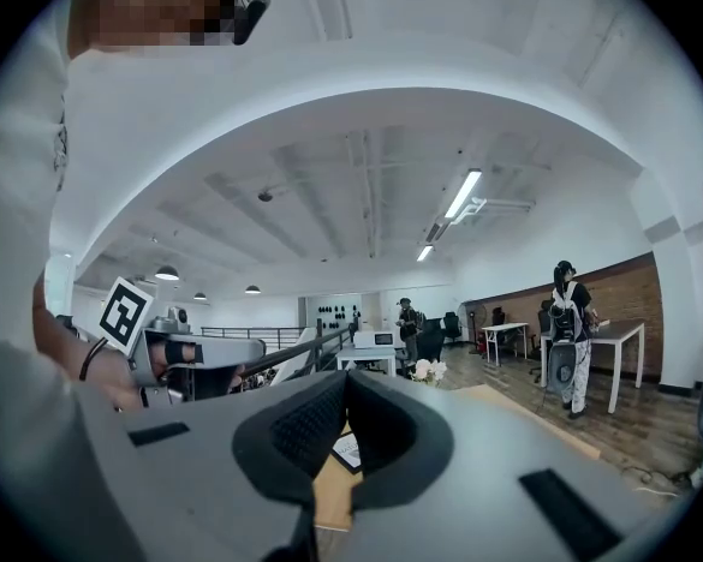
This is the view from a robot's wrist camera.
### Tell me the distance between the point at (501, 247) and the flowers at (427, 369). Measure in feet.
13.2ft

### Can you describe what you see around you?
I'm in a large, white-walled indoor space with an arched opening, ceiling lights and a wooden-looking floor. Two people are standing farther back among tables and chairs, and there is a dark railing toward the left. The gray and black gripper fills the bottom of my view.

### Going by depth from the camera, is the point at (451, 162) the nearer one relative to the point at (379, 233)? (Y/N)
Y

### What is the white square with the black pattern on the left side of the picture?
It's a card with a black-and-white square marker printed on it.

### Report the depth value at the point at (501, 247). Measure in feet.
10.5ft

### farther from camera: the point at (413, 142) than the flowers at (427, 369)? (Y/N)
Y

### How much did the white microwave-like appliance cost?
Can't tell from the photo.

